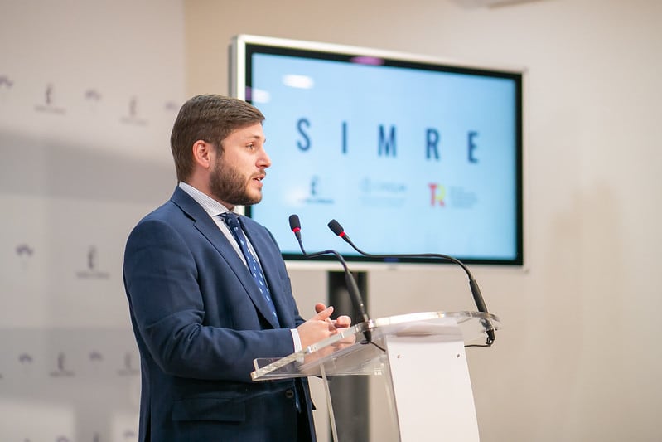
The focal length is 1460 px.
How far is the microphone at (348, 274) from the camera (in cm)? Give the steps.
Edge pixels: (288, 220), (370, 334)
Physical size across the line of sight ≈ 26.1 cm
Size in the image = √((370 − 288)² + (334 − 220)²) = 140 px
Depth = focal length × physical size ÷ size in the image = 1460 × 26.1 ÷ 140 = 272.2 cm
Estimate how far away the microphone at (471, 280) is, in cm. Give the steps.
Edge pixels: (332, 219), (494, 341)
Physical size across the line of sight ≈ 40.6 cm
Size in the image = √((494 − 332)² + (341 − 219)²) = 203 px
Depth = focal length × physical size ÷ size in the image = 1460 × 40.6 ÷ 203 = 292.0 cm
